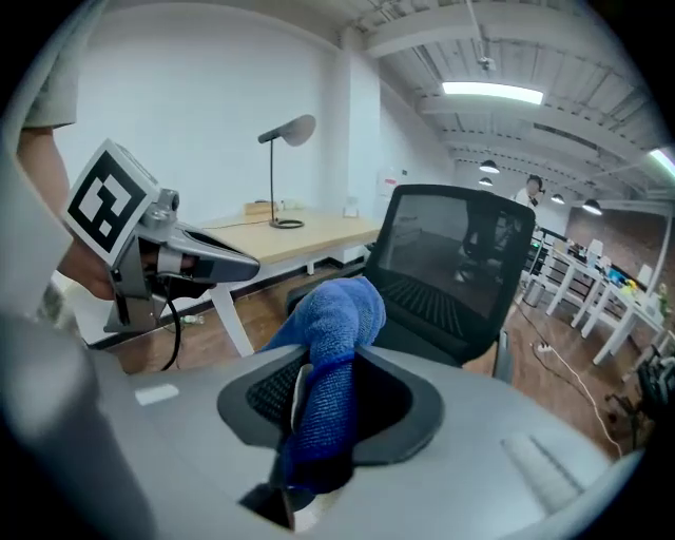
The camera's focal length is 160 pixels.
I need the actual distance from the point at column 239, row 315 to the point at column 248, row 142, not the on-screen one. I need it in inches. 56.9in
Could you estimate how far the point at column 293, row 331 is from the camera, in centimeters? 11.3cm
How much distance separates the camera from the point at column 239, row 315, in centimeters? 123.2cm
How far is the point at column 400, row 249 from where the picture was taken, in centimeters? 55.5cm
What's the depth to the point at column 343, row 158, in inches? 56.2in
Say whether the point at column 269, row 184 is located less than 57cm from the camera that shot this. no
